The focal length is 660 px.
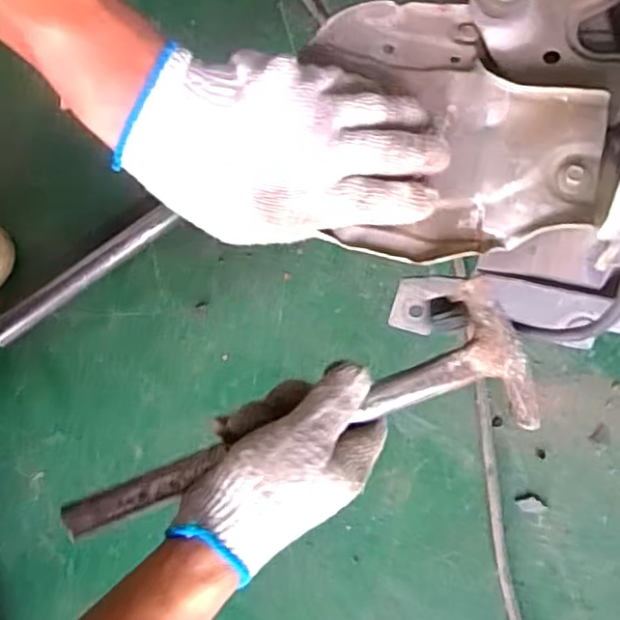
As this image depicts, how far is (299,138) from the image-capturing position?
1.070 ft

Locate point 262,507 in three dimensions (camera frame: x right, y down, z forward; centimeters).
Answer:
(-2.6, 10.6, 35.2)

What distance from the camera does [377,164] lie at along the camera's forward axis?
0.344 m

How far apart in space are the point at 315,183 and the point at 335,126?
3.2 centimetres

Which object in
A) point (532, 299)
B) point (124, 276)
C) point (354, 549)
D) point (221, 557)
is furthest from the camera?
point (124, 276)

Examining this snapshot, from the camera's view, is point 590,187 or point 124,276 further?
point 124,276

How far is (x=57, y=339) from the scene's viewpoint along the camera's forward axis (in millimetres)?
641

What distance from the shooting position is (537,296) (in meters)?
0.513

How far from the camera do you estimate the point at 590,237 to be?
51.2cm

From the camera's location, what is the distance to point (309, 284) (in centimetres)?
64.9

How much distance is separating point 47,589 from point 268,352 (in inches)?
10.86

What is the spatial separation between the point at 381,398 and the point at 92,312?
359 millimetres

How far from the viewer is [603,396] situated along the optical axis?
0.604 metres

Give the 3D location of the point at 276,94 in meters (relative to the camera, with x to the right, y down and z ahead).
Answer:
(-0.016, -0.106, 0.322)

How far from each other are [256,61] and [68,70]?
0.298 ft

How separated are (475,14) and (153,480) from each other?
35.4 centimetres

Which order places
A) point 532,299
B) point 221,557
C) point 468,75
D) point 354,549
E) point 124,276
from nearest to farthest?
point 221,557 < point 468,75 < point 532,299 < point 354,549 < point 124,276

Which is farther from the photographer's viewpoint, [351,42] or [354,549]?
[354,549]

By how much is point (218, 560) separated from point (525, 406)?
0.203 meters

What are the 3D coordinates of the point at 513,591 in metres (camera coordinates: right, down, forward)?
(0.171, 0.237, 0.553)

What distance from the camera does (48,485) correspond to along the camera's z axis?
23.19 inches

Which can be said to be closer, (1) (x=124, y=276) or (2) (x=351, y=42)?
(2) (x=351, y=42)

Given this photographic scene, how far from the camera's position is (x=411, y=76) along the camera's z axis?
41.5cm
